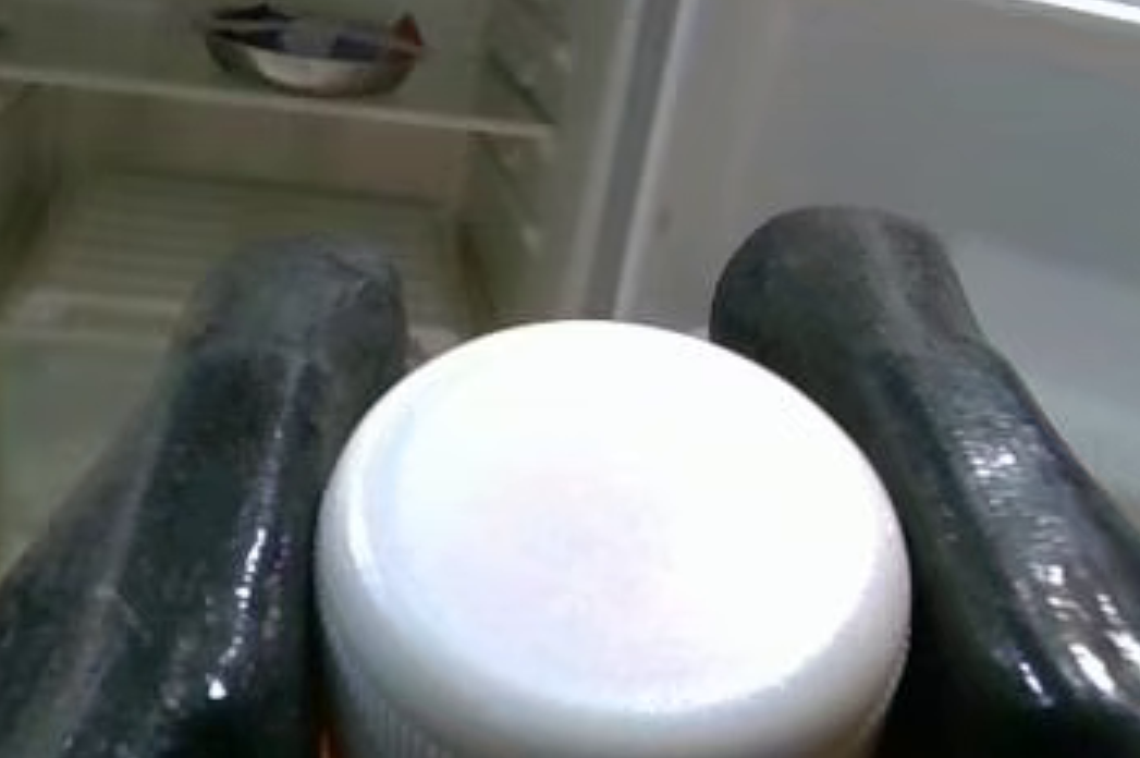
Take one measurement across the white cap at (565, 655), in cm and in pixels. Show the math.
Actual span ≈ 2.8 cm
Edges: (325, 655), (906, 655)
Apparent span = 906 − 325 = 581 px
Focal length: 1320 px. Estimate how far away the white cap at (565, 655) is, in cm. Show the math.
Distance = focal length × actual span ÷ apparent span = 1320 × 2.8 ÷ 581 = 6.4 cm
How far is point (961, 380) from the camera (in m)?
0.072
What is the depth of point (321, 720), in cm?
6.6
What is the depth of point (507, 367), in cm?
7.3
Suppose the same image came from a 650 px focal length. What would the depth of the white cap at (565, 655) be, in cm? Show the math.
Distance = focal length × actual span ÷ apparent span = 650 × 2.8 ÷ 581 = 3.1 cm
